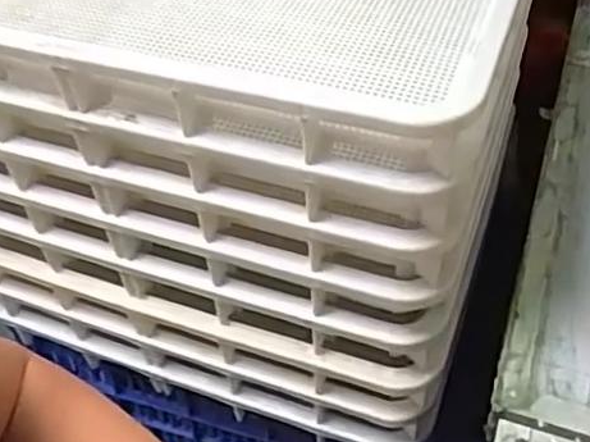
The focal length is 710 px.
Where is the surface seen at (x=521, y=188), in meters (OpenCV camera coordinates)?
(0.332, -0.048, 1.038)

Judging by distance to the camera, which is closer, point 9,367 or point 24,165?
point 9,367

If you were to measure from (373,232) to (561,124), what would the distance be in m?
0.40

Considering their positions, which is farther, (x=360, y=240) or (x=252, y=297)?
(x=252, y=297)

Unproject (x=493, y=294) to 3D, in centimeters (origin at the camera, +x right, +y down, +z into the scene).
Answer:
(23.4, 8.4, 84.9)

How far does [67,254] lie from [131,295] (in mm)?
78

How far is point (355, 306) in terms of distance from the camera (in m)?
0.65

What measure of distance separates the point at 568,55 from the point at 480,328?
39.5cm

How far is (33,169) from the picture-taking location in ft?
2.23

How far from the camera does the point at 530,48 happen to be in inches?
39.20

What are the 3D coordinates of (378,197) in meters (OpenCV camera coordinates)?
(0.065, -0.019, 0.554)

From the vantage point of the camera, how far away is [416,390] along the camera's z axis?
69.3 centimetres

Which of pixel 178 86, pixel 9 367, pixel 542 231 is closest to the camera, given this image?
pixel 9 367

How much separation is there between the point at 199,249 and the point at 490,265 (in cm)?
42.0

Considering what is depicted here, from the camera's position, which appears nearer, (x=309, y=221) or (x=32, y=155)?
(x=309, y=221)

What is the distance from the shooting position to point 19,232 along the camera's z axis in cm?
74.7

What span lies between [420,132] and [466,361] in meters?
0.46

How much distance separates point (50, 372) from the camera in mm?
441

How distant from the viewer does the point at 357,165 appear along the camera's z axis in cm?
52.1

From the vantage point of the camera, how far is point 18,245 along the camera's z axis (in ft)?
2.57

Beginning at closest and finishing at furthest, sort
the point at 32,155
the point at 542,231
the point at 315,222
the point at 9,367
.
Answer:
the point at 9,367, the point at 315,222, the point at 32,155, the point at 542,231

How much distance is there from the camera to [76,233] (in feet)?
2.41

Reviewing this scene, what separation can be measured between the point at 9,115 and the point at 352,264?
1.119ft
